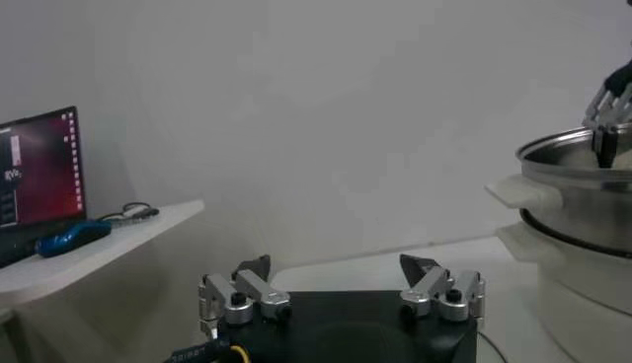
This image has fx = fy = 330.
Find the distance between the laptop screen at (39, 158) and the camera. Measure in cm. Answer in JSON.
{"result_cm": 70.7}
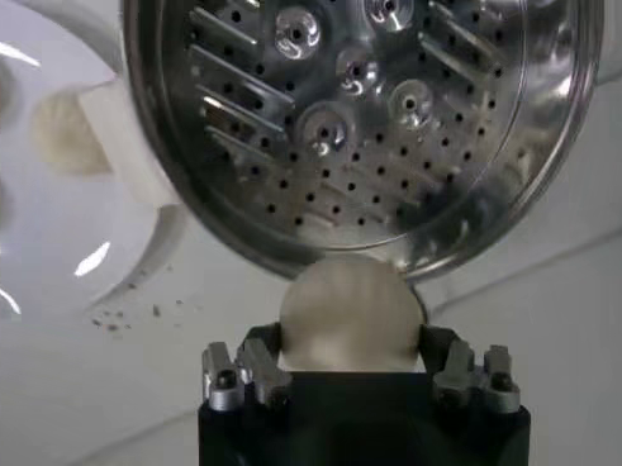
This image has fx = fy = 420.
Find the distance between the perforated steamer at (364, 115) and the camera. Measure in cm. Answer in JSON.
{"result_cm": 31.8}
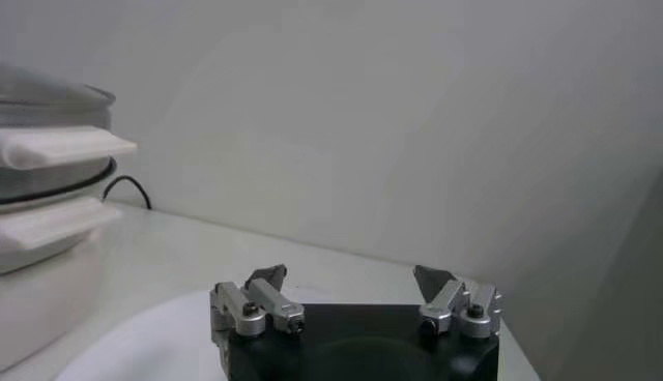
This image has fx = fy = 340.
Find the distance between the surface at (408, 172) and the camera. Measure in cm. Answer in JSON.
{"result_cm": 56.1}
